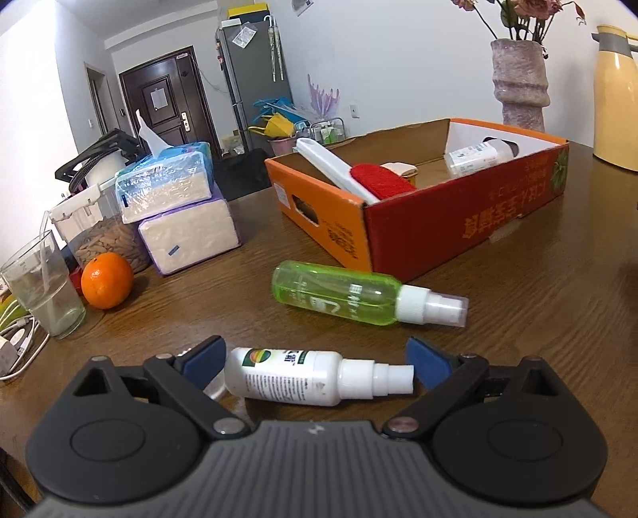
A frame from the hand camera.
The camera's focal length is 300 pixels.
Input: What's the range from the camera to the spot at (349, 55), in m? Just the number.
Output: 1.46
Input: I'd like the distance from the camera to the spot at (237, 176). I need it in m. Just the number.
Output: 1.54
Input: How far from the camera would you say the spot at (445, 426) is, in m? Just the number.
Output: 0.06
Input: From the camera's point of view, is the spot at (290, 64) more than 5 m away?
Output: no
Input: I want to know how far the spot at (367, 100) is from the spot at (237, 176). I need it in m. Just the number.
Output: 0.87
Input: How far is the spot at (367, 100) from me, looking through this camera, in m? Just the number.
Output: 1.54
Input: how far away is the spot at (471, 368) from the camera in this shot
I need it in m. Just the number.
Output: 0.08
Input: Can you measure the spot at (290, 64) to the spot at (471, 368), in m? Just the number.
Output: 2.97
